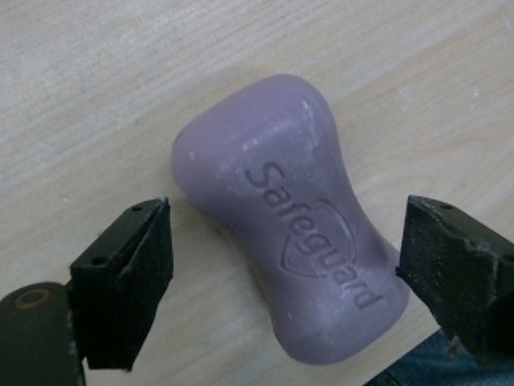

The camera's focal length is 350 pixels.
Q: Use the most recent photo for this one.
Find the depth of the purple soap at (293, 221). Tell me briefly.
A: Estimated at 0.103 metres.
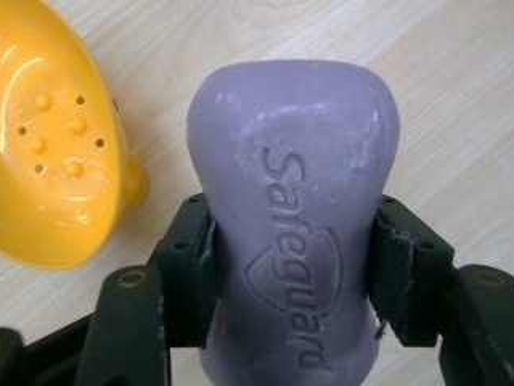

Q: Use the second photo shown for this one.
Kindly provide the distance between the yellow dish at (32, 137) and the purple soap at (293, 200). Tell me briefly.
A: 0.153 metres
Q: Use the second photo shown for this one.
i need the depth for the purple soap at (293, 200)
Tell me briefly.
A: Approximately 0.073 metres.
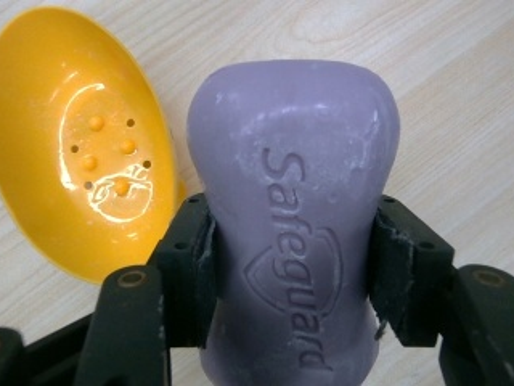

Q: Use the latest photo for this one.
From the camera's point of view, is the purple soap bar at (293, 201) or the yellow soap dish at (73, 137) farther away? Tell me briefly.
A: That would be the yellow soap dish.
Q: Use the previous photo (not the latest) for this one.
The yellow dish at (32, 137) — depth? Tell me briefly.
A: Roughly 0.168 metres from the viewpoint.
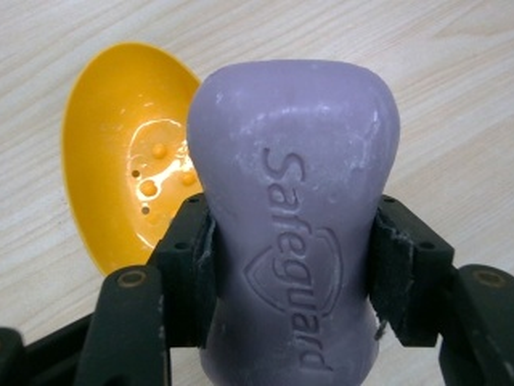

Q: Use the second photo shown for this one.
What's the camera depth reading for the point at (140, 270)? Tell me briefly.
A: 0.070 metres from the camera.
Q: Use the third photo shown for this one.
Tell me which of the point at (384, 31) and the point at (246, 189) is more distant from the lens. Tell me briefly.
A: I think the point at (384, 31).
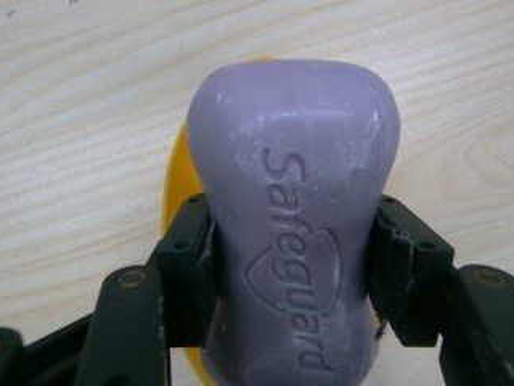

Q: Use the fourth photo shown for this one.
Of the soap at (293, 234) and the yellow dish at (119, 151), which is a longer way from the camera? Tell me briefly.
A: The yellow dish is the farther one.
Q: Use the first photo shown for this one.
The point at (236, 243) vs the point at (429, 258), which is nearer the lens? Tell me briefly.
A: the point at (429, 258)
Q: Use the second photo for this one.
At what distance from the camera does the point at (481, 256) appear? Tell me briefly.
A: The depth is 0.195 metres.
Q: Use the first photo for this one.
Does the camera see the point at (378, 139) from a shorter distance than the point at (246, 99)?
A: no
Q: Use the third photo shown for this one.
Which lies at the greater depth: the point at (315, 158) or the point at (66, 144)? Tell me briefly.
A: The point at (66, 144) is more distant.
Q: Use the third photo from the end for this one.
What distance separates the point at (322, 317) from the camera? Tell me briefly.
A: Close to 0.078 metres.
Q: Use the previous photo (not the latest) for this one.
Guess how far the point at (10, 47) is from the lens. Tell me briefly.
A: The depth is 0.216 metres.
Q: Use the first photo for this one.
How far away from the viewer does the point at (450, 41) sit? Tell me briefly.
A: 0.143 metres or so.
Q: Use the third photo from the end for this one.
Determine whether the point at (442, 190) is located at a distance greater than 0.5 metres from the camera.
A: no
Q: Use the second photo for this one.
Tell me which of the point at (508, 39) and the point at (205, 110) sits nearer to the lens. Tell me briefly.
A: The point at (205, 110) is closest.
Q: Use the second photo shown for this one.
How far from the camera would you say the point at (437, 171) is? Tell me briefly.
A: Approximately 0.198 metres.
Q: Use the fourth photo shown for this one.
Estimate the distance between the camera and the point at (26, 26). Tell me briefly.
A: Roughly 0.218 metres from the viewpoint.
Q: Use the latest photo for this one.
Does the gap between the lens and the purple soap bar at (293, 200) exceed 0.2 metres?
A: no
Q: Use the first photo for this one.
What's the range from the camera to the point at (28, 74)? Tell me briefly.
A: 0.106 metres, roughly.
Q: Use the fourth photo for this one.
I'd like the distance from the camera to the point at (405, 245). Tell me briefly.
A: It's about 0.072 metres away.
